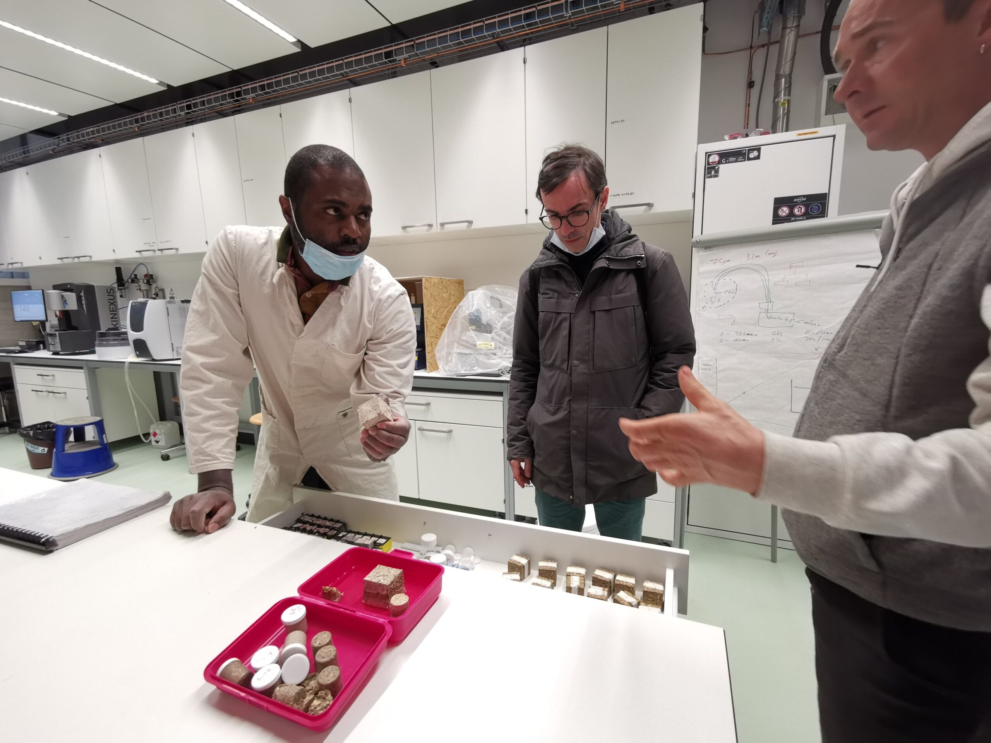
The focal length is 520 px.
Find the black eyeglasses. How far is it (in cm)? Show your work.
Pixel: (569, 218)
Endpoints: (540, 223), (597, 202)
Span in pixels = sqrt((597 - 540)^2 + (223 - 202)^2) = 61 px
Actual span ≈ 13.8 cm
Depth = focal length * actual span / span in pixels = 520 * 13.8 / 61 = 117.6 cm
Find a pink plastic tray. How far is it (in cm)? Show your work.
Pixel: (318, 618)
Endpoints: (203, 674), (388, 638)
Span in pixels = sqrt((388 - 203)^2 + (674 - 638)^2) = 188 px
Actual span ≈ 25.9 cm
Depth = focal length * actual span / span in pixels = 520 * 25.9 / 188 = 71.6 cm
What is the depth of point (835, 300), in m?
1.656
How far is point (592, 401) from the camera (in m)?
1.208
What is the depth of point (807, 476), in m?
0.527
